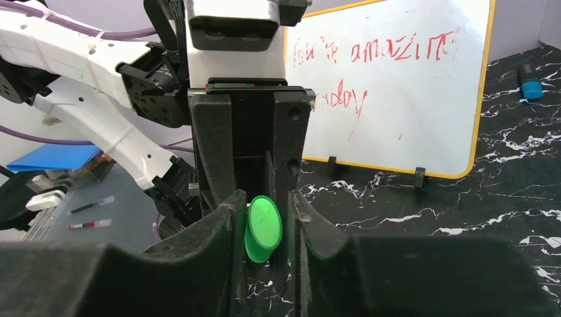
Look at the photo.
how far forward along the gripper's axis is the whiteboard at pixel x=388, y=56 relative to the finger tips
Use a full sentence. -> Moving straight along its axis, the tool tip reaches the level of the whiteboard at pixel x=388, y=56 after 33.9 cm.
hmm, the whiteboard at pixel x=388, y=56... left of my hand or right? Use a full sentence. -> To grasp the whiteboard at pixel x=388, y=56, the jaws have to slide right.
